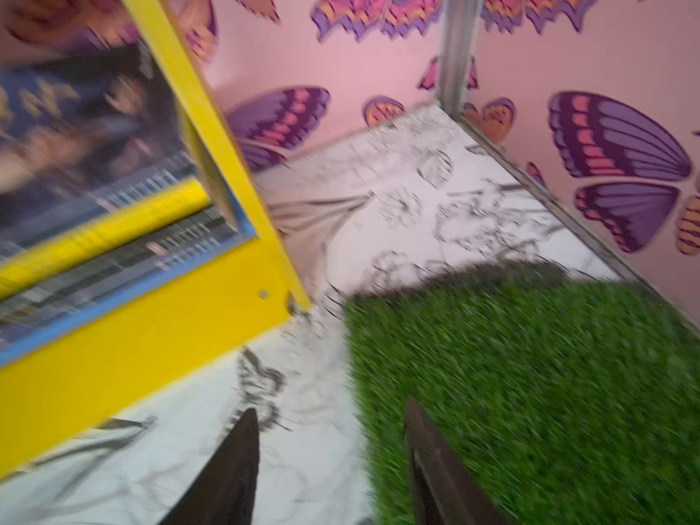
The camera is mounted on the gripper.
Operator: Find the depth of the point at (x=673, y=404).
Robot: 22.3 cm
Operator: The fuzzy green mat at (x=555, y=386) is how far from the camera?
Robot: 23.2 cm
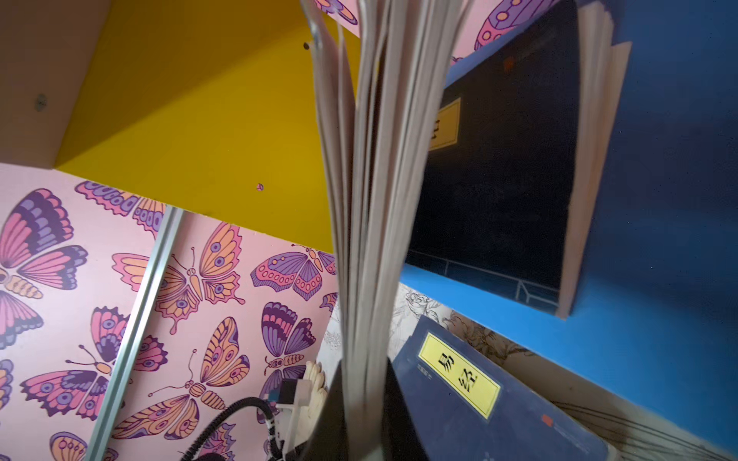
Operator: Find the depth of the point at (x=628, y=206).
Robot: 11.1 cm
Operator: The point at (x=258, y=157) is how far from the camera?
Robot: 22.8 cm
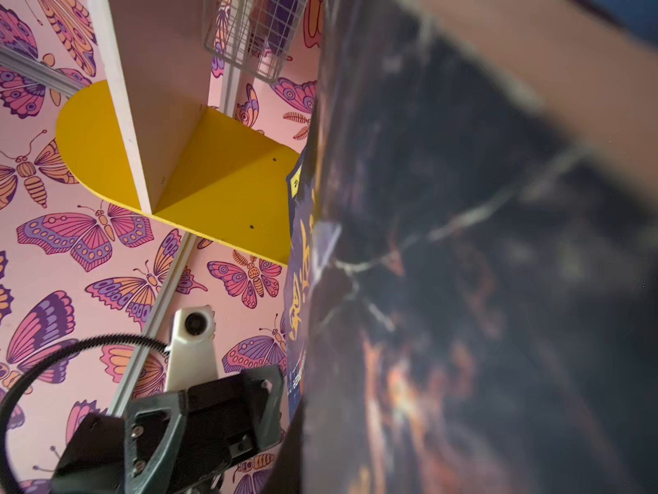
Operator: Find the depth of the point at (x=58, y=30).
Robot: 57.7 cm
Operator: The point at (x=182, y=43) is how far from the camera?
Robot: 25.9 cm
